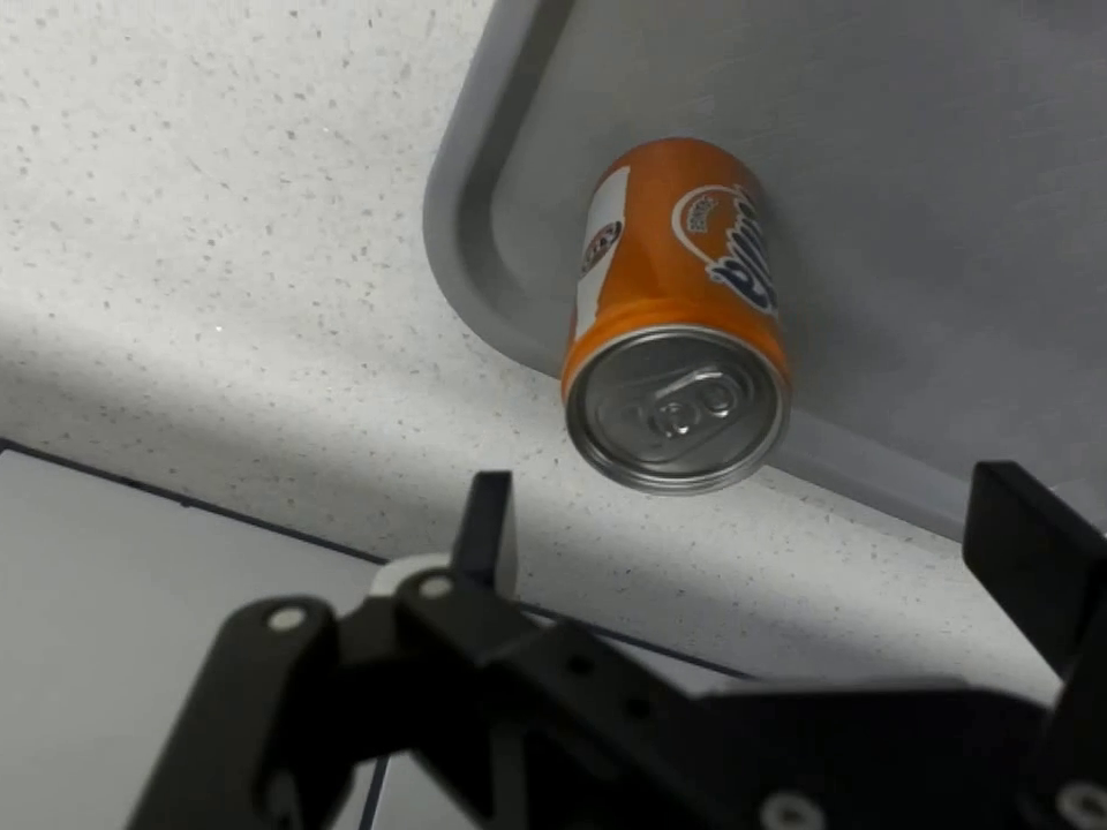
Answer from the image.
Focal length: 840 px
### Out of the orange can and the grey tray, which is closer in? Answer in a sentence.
The nearer one is the orange can.

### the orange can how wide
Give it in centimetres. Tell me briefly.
Close to 5.1cm.

